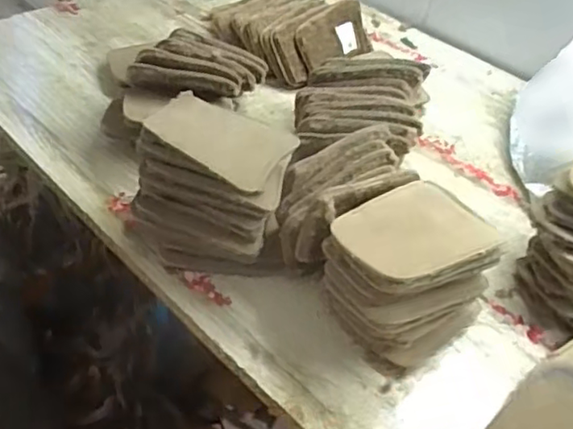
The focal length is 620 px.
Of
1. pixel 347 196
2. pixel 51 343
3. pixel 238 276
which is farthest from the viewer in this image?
pixel 51 343

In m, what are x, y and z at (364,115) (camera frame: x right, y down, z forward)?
(0.078, -0.101, 0.639)

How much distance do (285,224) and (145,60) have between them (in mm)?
253

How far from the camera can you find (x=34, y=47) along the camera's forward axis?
780 millimetres

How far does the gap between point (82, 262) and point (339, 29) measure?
1.869ft

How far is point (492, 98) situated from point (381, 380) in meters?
0.483

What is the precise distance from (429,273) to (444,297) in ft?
0.190

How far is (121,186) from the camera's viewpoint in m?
0.620

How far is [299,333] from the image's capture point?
1.737 ft

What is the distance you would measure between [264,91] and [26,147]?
29.8cm

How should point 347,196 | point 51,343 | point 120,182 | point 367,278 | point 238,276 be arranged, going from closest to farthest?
1. point 367,278
2. point 347,196
3. point 238,276
4. point 120,182
5. point 51,343

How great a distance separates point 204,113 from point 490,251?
25.5 cm

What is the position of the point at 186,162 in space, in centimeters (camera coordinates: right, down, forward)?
(-8.0, -4.2, 48.4)

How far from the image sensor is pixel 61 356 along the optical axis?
909 mm

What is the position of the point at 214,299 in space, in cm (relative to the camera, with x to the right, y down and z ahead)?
(-6.3, 7.4, 53.9)

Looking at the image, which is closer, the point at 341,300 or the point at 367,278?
the point at 367,278

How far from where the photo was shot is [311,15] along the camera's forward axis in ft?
2.595

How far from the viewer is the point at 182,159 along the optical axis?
485mm

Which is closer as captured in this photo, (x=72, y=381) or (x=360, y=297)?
(x=360, y=297)

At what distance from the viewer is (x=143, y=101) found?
634 millimetres

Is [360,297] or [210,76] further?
[210,76]

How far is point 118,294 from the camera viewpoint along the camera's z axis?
104.8 cm

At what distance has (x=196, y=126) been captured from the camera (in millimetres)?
522
